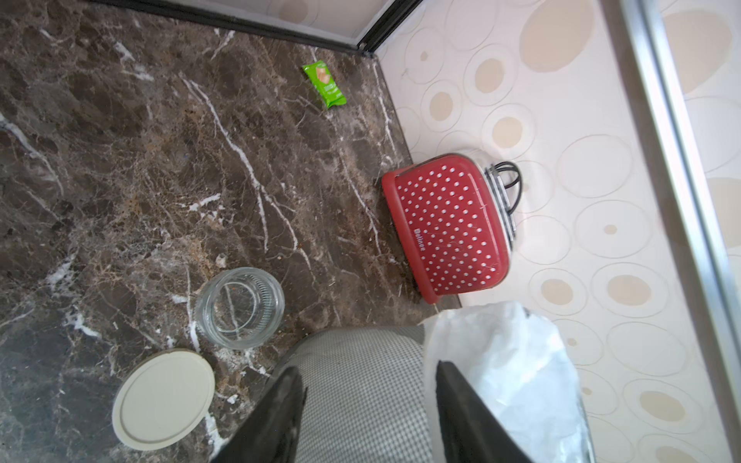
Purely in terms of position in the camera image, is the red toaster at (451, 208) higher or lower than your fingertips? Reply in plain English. The red toaster at (451, 208) is higher in the camera image.
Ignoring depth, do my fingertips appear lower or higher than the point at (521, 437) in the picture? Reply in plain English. The fingertips are higher in the picture.
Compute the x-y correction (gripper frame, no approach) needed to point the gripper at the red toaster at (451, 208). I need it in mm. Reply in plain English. Move 144 mm to the right and 86 mm down.
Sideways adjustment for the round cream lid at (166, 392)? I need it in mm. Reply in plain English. Roughly 200 mm to the left.
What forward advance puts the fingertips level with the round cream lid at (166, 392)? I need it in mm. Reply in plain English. 96 mm.
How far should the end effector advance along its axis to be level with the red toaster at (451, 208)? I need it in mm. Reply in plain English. 370 mm along the approach axis.
